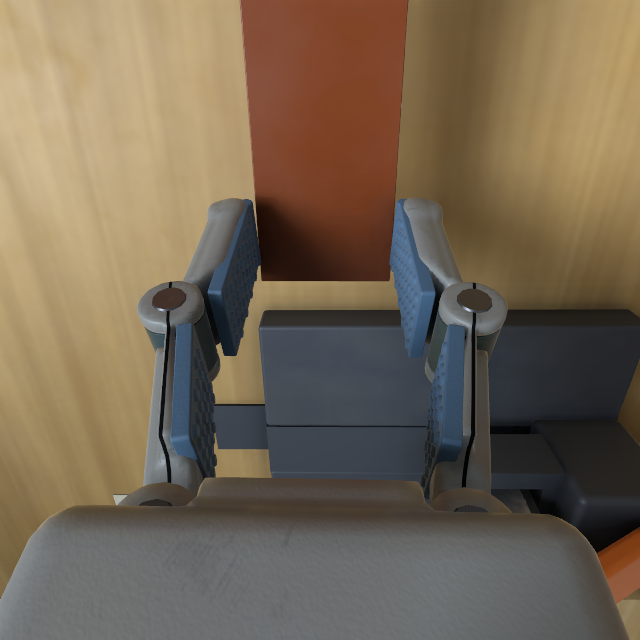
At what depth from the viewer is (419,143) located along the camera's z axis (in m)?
0.20

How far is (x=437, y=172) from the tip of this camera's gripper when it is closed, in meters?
0.10

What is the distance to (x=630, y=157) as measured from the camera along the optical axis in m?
0.20

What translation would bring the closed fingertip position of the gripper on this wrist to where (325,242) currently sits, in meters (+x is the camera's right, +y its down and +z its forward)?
(0.001, -0.007, 0.014)

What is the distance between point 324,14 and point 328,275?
0.07 m

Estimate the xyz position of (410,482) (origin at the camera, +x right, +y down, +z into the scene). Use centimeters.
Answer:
(1.3, 2.3, 6.3)

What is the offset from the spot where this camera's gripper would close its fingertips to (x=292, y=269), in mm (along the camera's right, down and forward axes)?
(-11, 2, 19)

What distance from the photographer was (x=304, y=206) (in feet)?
0.47

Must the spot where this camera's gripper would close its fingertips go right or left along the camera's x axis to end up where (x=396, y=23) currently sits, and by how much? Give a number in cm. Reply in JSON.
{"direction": "right", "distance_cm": 1.9}

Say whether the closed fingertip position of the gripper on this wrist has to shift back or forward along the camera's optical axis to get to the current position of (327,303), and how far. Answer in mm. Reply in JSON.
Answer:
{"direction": "forward", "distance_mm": 97}

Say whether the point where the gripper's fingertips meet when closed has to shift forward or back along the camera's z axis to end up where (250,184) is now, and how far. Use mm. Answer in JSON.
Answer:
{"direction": "forward", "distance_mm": 70}

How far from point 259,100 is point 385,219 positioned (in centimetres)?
5.2

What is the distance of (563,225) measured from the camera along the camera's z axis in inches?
8.30

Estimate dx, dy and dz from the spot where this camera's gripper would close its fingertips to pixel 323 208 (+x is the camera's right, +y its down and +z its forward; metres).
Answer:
(0.000, -0.017, 0.009)

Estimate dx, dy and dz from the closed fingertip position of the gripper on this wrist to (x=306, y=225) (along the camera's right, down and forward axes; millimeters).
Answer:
(-6, -12, 11)

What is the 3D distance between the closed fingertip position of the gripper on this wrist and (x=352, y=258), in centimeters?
1.9

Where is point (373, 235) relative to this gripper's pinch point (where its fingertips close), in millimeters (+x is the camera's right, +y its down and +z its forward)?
(17, -9, 12)

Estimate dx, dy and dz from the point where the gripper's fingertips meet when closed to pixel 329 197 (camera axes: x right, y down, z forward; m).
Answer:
(0.002, -0.020, 0.007)

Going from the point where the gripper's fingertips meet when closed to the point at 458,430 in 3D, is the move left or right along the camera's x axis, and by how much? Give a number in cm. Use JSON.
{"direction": "right", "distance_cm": 2.3}

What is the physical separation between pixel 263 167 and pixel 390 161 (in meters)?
0.04
